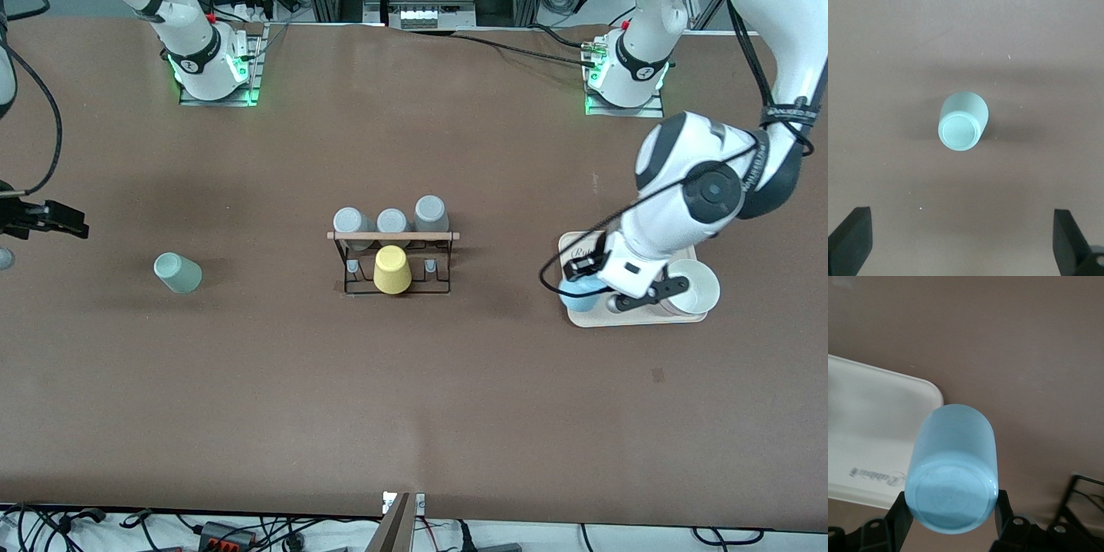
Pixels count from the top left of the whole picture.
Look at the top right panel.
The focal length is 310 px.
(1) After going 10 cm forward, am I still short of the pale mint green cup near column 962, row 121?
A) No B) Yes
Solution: B) Yes
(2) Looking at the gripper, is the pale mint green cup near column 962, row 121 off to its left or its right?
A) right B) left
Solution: B) left
